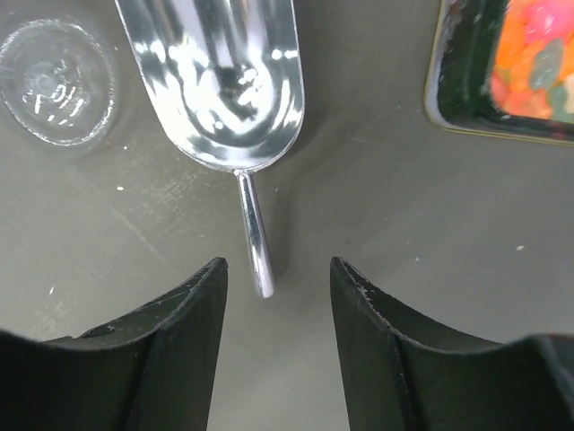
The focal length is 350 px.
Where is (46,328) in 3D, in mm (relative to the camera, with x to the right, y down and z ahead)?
(-136, 62, 197)

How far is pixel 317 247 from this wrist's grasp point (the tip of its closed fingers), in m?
0.038

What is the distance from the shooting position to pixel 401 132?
0.550ft

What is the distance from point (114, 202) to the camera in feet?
0.592

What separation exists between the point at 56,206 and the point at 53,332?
0.243 ft

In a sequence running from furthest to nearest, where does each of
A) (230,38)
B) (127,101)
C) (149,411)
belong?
1. (127,101)
2. (230,38)
3. (149,411)

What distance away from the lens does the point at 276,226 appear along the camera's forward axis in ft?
0.589

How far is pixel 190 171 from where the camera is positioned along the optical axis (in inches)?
6.92

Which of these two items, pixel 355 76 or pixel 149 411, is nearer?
pixel 149 411

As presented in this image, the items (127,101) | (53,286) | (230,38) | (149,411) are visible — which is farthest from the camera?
(53,286)

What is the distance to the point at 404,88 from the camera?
0.537 ft

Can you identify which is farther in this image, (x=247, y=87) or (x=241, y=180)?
(x=241, y=180)

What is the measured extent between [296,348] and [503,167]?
5.55 inches

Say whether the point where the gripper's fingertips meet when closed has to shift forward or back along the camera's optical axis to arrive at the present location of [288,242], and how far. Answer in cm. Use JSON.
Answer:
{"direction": "forward", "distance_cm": 3.2}

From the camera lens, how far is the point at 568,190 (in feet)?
0.558

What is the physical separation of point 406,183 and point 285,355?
11.2cm

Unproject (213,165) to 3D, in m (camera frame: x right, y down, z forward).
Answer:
(-0.029, -0.021, 0.141)

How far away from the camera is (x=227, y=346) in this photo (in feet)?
0.639

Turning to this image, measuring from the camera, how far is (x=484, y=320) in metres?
0.186

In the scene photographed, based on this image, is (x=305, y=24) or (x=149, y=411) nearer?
(x=149, y=411)

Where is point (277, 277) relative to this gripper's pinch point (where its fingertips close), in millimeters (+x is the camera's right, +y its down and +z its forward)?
(-1, 11, 36)

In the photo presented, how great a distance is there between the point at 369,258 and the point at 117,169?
0.445 ft

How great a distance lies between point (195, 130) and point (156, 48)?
0.093ft

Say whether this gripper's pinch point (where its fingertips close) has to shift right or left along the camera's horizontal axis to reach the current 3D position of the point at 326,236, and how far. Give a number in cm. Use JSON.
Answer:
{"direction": "right", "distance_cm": 2.4}

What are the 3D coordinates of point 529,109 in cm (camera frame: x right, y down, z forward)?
(10.5, -4.7, 15.0)

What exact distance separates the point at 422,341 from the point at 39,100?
0.651 feet

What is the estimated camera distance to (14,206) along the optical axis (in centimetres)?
18.3
